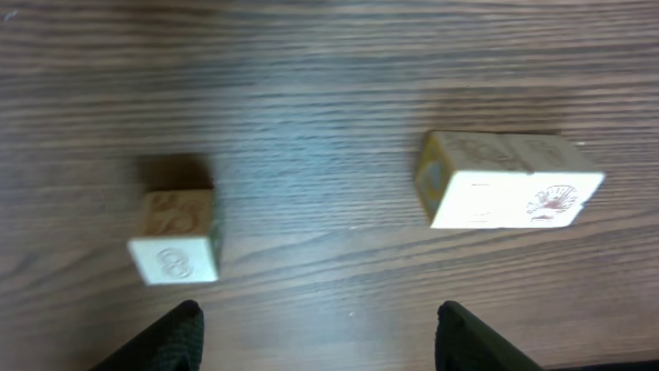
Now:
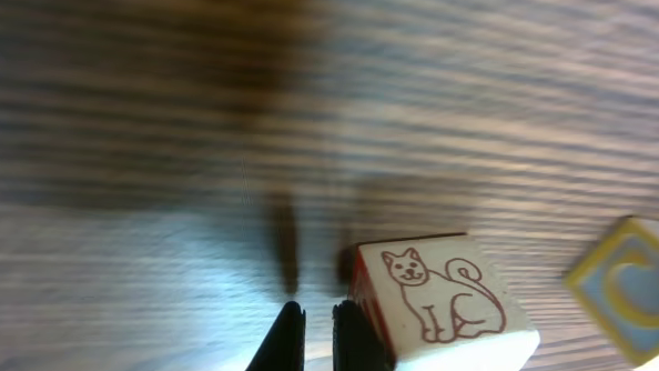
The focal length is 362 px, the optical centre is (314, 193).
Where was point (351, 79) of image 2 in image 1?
[204, 79]
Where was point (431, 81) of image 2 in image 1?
[245, 72]
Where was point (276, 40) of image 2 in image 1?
[162, 68]
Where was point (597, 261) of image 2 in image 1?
[423, 165]
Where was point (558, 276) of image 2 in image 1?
[410, 179]
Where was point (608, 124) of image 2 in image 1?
[369, 76]
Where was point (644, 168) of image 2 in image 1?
[417, 98]
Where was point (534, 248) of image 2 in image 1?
[375, 160]
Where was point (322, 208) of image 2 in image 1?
[221, 147]
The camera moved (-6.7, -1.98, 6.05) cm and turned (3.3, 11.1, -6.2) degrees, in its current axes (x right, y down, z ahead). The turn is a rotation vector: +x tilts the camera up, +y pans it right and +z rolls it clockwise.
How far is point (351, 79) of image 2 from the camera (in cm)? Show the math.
Match in image 1: (204, 79)
Lens distortion: small
With the camera's turn undone = (204, 79) rotated by (-3.3, -11.1, 6.2) degrees = (138, 78)
Shift in x = 138 - 351 = -213 px
Pixels from centre = 138 - 314 = -176 px
Depth = (focal length * move right - pixels from centre * move ahead) / shift = (362 * (-6.7) - (-176) * 6.05) / (-213) = (-2425.4 - (-1064.8)) / (-213) = -1360.6 / (-213) = 6.4 cm
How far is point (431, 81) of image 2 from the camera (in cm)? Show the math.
Match in image 1: (245, 72)
Lens distortion: small
With the camera's turn undone = (245, 72) rotated by (-3.3, -11.1, 6.2) degrees = (184, 78)
Shift in x = 184 - 431 = -247 px
Pixels from centre = 184 - 314 = -130 px
Depth = (focal length * move right - pixels from centre * move ahead) / shift = (362 * (-6.7) - (-130) * 6.05) / (-247) = (-2425.4 - (-786.5)) / (-247) = -1638.9 / (-247) = 6.6 cm
